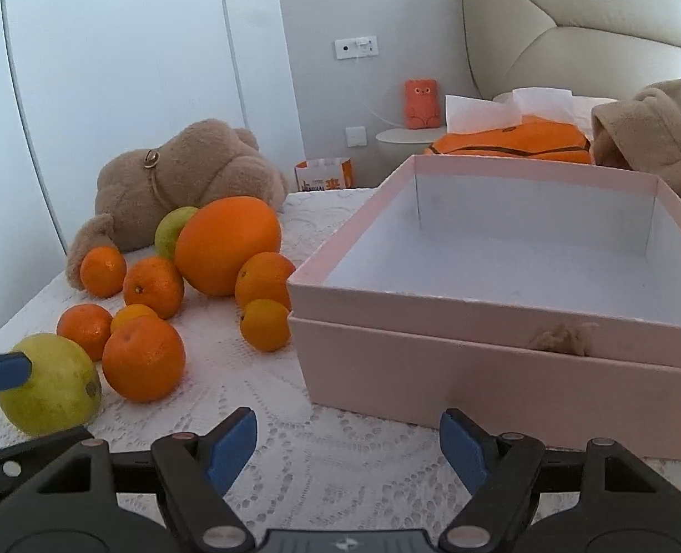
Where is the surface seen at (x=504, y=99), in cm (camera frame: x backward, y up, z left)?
(-112.1, 55.4, -49.7)

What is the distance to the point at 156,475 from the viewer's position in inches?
2.99

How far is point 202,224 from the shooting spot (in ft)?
0.903

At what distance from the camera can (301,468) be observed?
6.28 inches

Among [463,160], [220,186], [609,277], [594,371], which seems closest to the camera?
[594,371]

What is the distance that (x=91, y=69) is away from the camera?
2.115ft

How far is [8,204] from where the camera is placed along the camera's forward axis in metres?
0.509

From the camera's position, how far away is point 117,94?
2.388 ft

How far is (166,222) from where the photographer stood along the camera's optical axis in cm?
32.2

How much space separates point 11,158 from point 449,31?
1459 millimetres

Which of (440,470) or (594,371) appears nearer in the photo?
(594,371)

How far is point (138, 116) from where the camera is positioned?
2.631 ft

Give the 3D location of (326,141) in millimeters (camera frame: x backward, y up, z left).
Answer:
(-1719, 582, 60)

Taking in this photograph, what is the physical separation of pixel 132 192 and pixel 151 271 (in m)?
0.149

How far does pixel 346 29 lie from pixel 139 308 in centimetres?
158.2

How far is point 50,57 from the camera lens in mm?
540

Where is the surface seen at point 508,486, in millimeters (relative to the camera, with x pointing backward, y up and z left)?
(-66, -39, -32)

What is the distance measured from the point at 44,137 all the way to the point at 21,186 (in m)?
0.098

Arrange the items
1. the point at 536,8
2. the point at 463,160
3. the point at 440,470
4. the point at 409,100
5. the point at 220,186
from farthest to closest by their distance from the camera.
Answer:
1. the point at 409,100
2. the point at 536,8
3. the point at 220,186
4. the point at 463,160
5. the point at 440,470

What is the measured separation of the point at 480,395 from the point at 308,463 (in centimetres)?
7.7

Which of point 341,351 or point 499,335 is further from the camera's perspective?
point 341,351

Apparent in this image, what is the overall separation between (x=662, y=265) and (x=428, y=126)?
1.408 meters

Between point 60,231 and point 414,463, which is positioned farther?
point 60,231
